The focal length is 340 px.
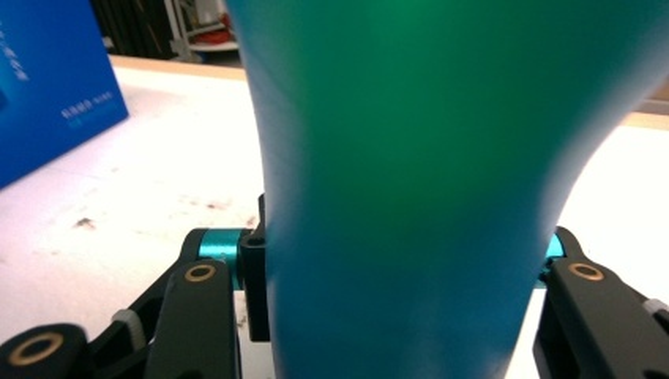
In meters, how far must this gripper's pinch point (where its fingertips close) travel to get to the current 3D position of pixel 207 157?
0.193

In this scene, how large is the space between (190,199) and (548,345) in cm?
21.1

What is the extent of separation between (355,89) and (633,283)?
204mm

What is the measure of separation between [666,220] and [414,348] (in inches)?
9.33

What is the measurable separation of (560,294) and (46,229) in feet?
0.844

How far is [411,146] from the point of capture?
4.7 cm

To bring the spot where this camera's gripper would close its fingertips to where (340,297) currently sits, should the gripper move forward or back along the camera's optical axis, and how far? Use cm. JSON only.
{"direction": "back", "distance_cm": 5.0}

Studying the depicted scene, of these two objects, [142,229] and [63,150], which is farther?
[63,150]

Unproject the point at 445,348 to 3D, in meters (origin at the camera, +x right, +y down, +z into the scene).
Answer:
(0.022, 0.031, 0.066)

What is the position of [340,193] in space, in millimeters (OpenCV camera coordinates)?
(1, 1, 53)

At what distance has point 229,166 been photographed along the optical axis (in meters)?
0.258

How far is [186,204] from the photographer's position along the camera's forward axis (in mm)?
223

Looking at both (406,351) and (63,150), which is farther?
(63,150)

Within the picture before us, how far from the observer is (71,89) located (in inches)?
10.58

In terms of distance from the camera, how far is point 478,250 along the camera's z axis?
0.056m

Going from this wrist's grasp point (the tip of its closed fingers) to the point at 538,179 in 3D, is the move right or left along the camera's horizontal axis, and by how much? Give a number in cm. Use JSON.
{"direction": "right", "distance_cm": 2.2}

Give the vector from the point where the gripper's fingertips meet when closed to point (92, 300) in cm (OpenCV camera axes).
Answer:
(-12.7, 4.8, 5.3)

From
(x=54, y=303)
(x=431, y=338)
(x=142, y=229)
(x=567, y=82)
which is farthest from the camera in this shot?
(x=142, y=229)

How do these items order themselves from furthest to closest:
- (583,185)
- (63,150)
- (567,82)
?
(63,150) > (583,185) > (567,82)

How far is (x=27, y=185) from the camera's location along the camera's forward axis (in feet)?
0.787

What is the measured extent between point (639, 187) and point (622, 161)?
0.034 meters

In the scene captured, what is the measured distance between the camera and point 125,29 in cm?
220.1

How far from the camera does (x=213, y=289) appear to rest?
0.065 metres

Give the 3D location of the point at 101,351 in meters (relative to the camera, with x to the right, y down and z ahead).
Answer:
(-0.042, 0.029, 0.061)

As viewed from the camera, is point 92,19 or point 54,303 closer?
point 54,303

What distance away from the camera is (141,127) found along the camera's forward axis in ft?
1.020
